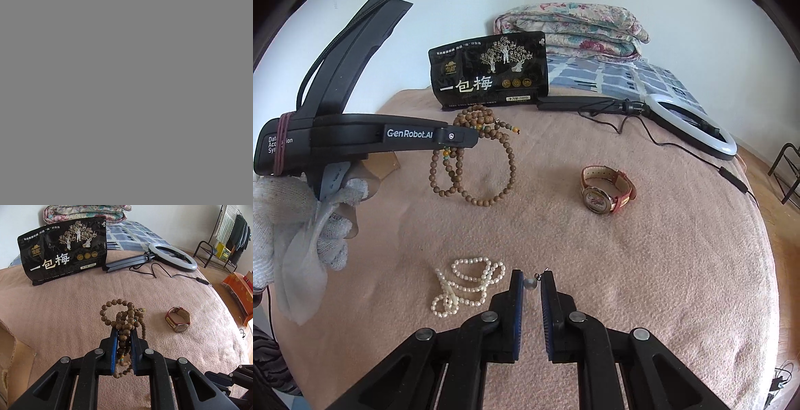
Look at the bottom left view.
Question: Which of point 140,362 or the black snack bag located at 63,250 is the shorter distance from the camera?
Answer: point 140,362

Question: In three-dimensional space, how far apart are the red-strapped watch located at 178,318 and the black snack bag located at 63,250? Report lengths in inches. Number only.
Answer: 12.7

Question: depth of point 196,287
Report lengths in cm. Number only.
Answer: 33.7

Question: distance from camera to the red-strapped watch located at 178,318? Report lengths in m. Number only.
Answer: 0.236

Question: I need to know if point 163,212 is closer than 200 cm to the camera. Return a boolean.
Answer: true

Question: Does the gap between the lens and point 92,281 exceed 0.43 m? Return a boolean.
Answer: false

